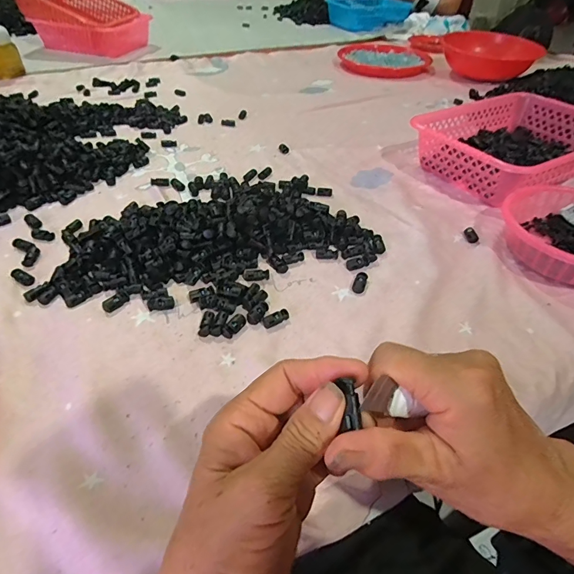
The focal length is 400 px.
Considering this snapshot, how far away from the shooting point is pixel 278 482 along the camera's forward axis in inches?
7.00

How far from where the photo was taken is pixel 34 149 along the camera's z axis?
22.80 inches

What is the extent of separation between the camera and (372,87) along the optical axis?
0.94 meters

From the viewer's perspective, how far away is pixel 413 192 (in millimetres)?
611

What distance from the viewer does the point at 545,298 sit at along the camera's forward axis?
450 mm

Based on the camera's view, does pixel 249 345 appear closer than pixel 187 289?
Yes

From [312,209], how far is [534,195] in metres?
0.30

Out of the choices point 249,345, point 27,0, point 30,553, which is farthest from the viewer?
point 27,0

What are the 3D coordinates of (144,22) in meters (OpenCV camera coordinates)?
(-0.404, -0.747, 1.120)

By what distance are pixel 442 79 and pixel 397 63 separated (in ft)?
0.41

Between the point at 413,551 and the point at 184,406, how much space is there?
208mm

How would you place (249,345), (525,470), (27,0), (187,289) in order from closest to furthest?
(525,470)
(249,345)
(187,289)
(27,0)

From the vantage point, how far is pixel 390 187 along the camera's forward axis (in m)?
0.62

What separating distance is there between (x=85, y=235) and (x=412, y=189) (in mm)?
462

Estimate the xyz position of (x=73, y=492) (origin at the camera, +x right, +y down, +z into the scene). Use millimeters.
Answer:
(-153, 147, 290)

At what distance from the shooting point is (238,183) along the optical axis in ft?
1.99

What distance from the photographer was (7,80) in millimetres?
896

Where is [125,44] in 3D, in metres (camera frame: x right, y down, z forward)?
(-0.451, -0.677, 1.107)

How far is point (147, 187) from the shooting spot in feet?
1.95

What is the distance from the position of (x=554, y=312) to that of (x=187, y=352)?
385 millimetres

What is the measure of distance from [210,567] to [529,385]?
324mm

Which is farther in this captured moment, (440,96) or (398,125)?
(440,96)

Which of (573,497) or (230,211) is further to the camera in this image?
(230,211)
